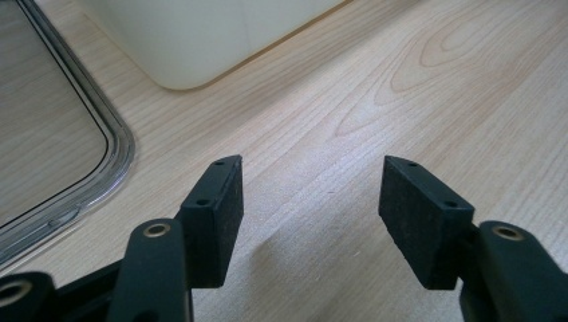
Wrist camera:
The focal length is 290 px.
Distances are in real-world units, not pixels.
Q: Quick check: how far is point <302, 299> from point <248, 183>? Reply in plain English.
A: The actual distance between point <302, 299> and point <248, 183> is close to 5.5 centimetres.
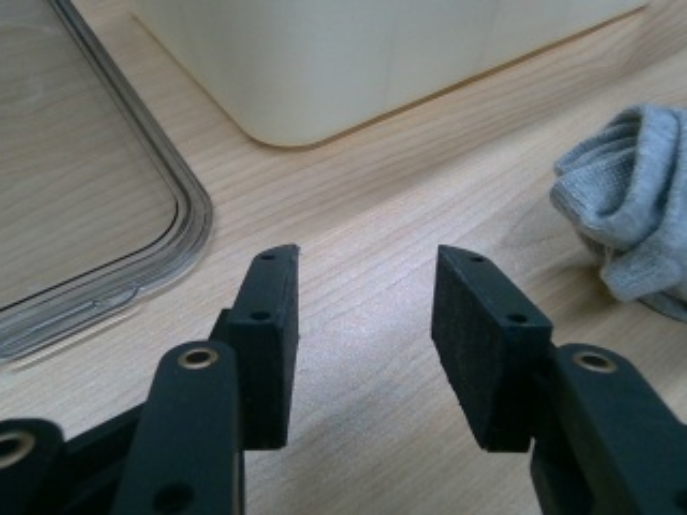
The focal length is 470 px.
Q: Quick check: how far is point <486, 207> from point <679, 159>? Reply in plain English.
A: The actual distance between point <486, 207> and point <679, 159> is close to 6.5 centimetres.
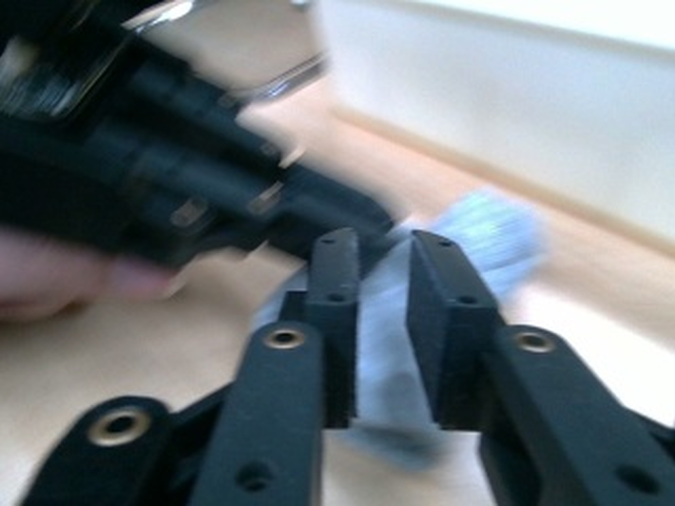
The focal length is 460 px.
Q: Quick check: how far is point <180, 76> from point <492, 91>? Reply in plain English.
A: The actual distance between point <180, 76> and point <492, 91> is close to 11.4 centimetres.
